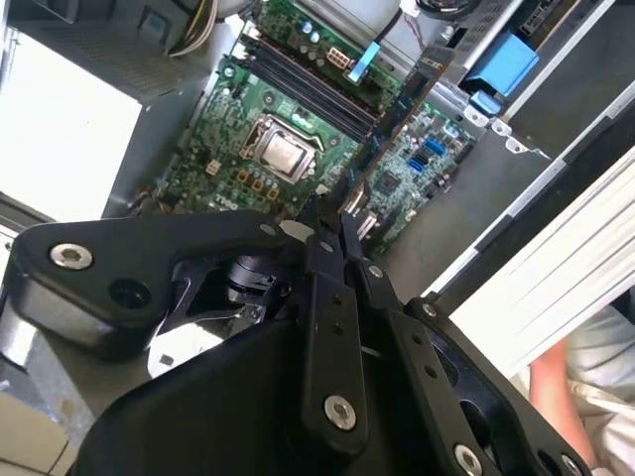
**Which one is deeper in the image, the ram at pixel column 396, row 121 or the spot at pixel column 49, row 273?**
The ram at pixel column 396, row 121

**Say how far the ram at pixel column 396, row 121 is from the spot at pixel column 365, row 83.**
About 9.1 inches

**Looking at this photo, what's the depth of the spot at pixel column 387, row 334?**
About 3.6 inches

